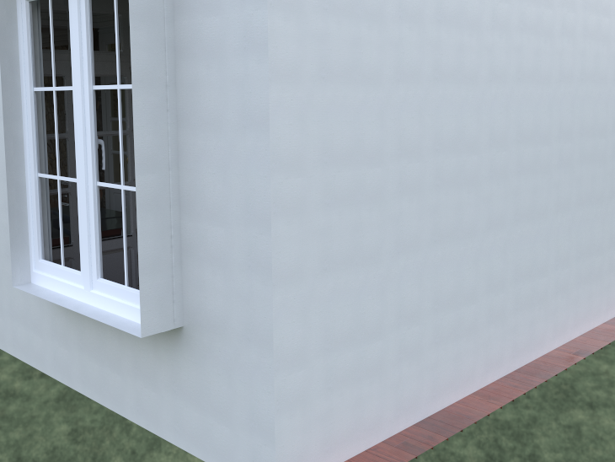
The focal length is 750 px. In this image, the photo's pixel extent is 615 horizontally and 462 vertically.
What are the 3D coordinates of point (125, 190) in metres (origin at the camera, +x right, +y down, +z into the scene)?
(-1.53, -0.34, 6.24)

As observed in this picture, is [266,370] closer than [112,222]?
Yes

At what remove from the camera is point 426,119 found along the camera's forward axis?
13.7ft

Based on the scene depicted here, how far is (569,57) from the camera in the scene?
5.32 meters

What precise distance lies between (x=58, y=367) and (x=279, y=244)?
2424 millimetres

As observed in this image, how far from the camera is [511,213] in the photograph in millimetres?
4960

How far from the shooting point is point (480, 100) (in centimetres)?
454

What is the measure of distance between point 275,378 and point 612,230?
3.78m

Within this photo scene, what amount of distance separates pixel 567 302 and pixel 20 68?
13.9 feet

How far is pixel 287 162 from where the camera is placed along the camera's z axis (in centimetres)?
343

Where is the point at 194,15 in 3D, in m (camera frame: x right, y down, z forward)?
(-0.56, -1.06, 3.59)

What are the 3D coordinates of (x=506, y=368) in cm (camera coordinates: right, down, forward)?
(134, 92, 513)

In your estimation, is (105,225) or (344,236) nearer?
(344,236)

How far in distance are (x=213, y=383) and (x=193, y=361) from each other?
181 millimetres

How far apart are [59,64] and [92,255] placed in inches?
80.3

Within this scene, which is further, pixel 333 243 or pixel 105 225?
pixel 105 225

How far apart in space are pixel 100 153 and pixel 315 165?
3.02 m

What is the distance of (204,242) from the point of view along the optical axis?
3.77 meters

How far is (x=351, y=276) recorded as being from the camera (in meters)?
3.85

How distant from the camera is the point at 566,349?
5.61 meters

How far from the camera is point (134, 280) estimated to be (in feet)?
21.0

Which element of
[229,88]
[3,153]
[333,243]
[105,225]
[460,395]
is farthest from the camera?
[105,225]

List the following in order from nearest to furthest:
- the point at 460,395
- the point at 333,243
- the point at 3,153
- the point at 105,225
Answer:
1. the point at 333,243
2. the point at 460,395
3. the point at 3,153
4. the point at 105,225
